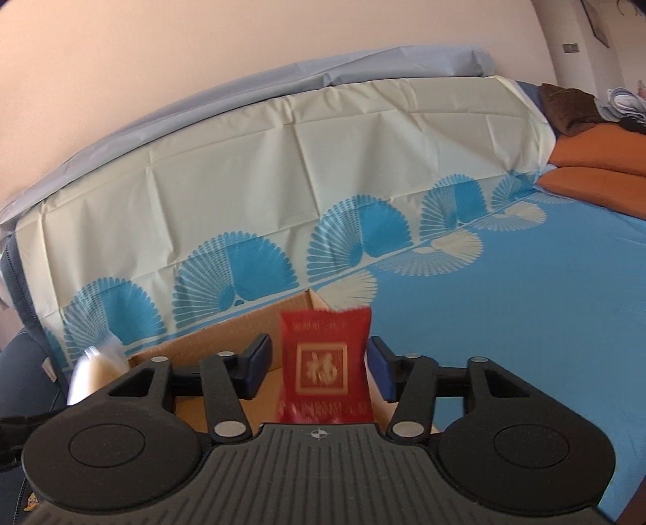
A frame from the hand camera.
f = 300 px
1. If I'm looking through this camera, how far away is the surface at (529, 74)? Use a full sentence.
Measured from the camera, the surface at (529, 74) is 91.8 cm away.
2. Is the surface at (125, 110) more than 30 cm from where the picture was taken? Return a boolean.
True
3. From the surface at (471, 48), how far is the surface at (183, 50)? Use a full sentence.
The segment joining the surface at (471, 48) and the surface at (183, 50) has a length of 93.6 cm.
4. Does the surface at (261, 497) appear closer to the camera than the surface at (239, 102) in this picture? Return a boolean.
True
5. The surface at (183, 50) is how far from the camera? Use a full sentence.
The picture puts the surface at (183, 50) at a depth of 58.9 cm.
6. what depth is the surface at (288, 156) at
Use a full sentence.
The picture puts the surface at (288, 156) at a depth of 61.5 cm.
